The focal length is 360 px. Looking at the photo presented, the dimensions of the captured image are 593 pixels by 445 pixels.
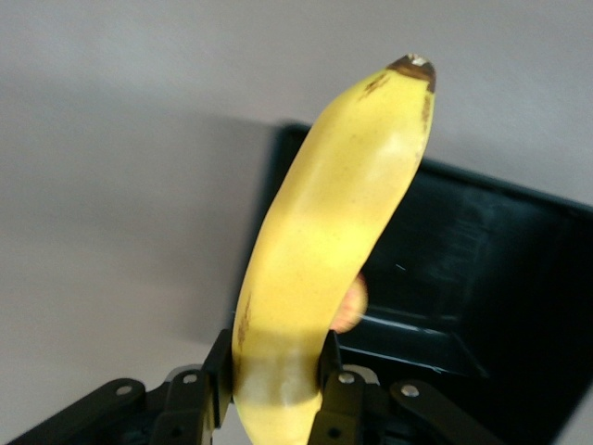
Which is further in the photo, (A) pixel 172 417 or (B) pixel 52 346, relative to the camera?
(B) pixel 52 346

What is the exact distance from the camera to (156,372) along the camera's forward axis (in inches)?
16.53

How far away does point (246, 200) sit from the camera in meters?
0.35

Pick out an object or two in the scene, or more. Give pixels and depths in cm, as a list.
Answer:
- box [504,269]: 37.8 cm
- apple [353,308]: 31.7 cm
- banana [334,222]: 11.2 cm

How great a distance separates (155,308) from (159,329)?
0.03 m

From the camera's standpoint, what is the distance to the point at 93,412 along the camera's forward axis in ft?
0.32

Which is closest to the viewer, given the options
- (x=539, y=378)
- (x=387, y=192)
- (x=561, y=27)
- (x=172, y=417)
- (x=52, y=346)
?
(x=172, y=417)

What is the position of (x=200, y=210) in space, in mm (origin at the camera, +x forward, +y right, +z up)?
(357, -98, 15)

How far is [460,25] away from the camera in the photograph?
305mm

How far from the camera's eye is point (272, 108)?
32.7 centimetres

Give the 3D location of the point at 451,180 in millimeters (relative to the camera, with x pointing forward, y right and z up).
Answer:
(347, 148, 45)

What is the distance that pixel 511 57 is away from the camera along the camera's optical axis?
0.31m

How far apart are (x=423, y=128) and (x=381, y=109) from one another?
1.5 centimetres

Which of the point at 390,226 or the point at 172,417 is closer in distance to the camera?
the point at 172,417

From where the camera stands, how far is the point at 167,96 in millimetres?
323

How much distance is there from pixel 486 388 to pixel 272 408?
0.38 metres

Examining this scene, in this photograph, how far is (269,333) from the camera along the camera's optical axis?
0.410ft
